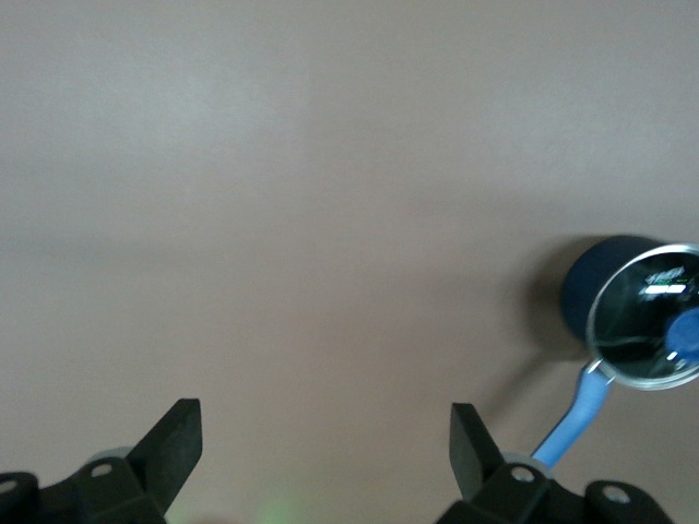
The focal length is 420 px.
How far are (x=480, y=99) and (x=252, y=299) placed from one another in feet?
1.22

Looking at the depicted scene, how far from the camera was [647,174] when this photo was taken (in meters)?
0.51

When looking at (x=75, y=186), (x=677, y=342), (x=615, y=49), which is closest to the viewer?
(x=677, y=342)

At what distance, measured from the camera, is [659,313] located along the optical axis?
1.678 feet

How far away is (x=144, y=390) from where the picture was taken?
594mm

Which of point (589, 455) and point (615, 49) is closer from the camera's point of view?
point (615, 49)

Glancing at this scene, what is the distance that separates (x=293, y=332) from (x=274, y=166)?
21.7 cm

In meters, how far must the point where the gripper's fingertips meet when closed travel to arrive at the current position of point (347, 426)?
0.47

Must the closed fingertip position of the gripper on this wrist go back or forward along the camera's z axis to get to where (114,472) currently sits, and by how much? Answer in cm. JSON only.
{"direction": "back", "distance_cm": 6.1}

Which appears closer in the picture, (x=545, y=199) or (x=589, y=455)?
(x=545, y=199)

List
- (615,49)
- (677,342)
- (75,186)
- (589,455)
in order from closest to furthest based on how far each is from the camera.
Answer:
(677,342) < (615,49) < (75,186) < (589,455)

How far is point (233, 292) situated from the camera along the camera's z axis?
0.55 meters

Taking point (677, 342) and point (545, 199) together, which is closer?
point (677, 342)

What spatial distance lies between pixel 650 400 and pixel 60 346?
2.713 feet

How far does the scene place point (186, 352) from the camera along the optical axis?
1.895 feet

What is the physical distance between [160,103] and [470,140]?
0.37 metres

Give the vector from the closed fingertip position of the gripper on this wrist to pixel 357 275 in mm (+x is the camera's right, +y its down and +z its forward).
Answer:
(16, -51, 383)

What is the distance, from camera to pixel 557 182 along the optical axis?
20.28 inches

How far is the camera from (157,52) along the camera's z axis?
0.48 metres

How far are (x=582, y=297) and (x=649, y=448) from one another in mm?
311

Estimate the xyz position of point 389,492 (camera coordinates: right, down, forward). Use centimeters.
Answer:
(5.5, 34.3, 63.7)

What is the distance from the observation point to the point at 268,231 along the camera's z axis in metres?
0.53

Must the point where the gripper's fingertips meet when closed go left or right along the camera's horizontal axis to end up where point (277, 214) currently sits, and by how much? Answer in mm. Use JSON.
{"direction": "left", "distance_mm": 83}

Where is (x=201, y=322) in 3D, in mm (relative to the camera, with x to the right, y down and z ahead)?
(-203, 75, 566)

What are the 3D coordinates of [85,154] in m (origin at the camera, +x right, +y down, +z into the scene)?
(-0.324, -0.136, 0.509)

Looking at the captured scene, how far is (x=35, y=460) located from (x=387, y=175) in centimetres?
66.1

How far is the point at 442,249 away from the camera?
53.8 cm
